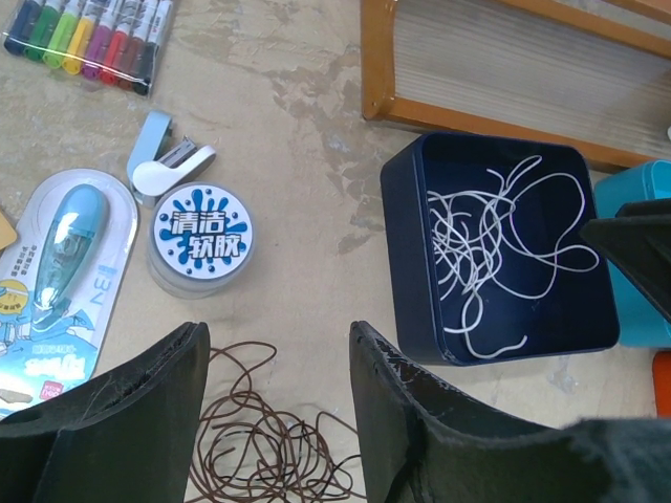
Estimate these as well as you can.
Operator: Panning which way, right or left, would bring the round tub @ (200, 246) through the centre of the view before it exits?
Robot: left
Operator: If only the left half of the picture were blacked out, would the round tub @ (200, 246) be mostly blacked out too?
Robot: yes
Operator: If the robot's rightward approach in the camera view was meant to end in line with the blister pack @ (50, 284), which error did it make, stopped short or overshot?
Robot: overshot
